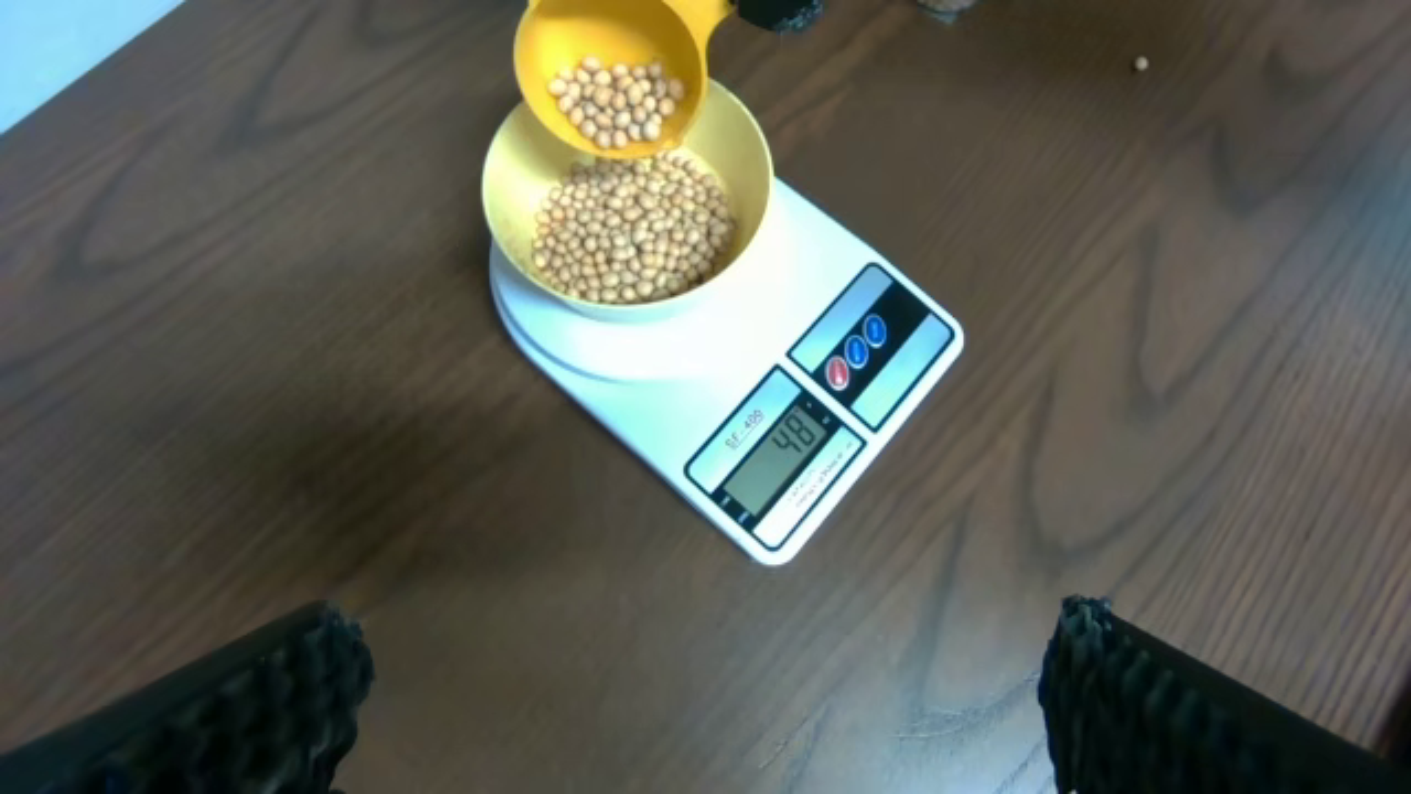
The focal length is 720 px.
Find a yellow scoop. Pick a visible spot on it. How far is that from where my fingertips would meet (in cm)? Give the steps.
Where the fingertips would meet: at (705, 652), depth ~ 9.5 cm
Yellow scoop: at (658, 36), depth ~ 24.0 cm
Forward = object depth - fingertip depth = 24.0 - 9.5 = 14.5 cm
Right of the fingertips ~ -1.7 cm
Down from the fingertips ~ -15.5 cm
Distance = sqrt(forward**2 + right**2 + down**2) = sqrt(14.5**2 + (-1.7)**2 + (-15.5)**2) = 21.3 cm
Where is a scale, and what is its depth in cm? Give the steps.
Location: (757, 393)
Opposite edges: (614, 434), (810, 203)
Span in pixels = sqrt((810 - 614)**2 + (434 - 203)**2) = 303 px
Real span ~ 15.0 cm
Depth = focal length * real span / span in pixels = 720 * 15.0 / 303 = 35.6 cm
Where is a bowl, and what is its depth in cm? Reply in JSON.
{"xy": [532, 157], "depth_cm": 31.7}
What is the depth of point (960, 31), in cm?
42.9
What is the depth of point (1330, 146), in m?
0.41
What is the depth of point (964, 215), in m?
0.39
